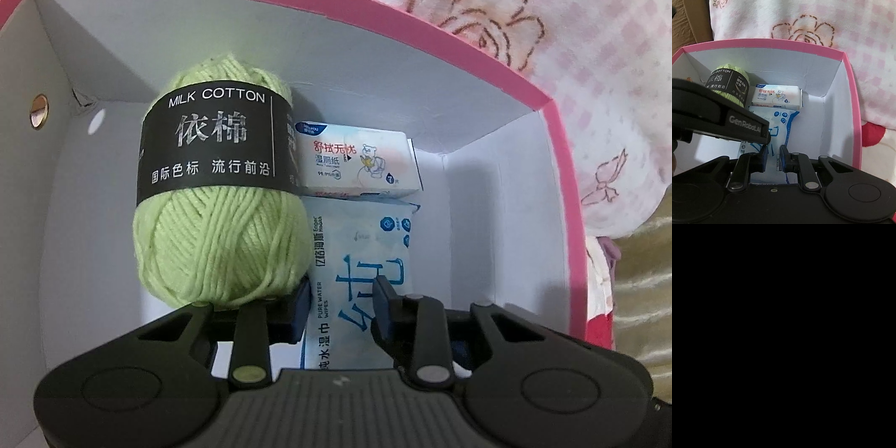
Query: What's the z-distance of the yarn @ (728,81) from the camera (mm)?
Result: Approximately 167 millimetres
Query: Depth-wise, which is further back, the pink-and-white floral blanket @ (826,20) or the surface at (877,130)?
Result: The surface at (877,130)
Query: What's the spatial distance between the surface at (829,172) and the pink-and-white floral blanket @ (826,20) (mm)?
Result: Approximately 182 millimetres
